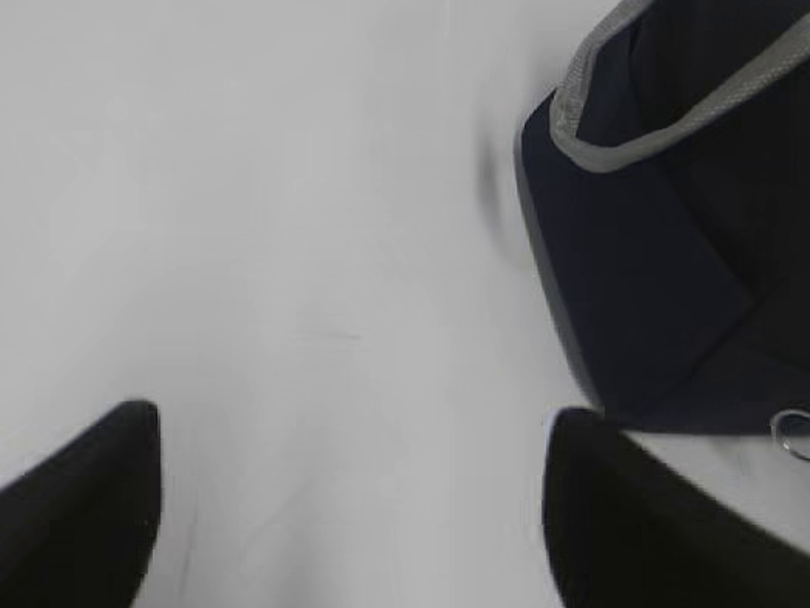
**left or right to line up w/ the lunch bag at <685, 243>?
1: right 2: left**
1: right

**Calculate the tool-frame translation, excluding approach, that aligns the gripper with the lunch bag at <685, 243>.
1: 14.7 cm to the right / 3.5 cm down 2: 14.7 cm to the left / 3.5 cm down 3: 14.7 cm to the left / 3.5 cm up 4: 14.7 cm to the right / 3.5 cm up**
1: 14.7 cm to the right / 3.5 cm down

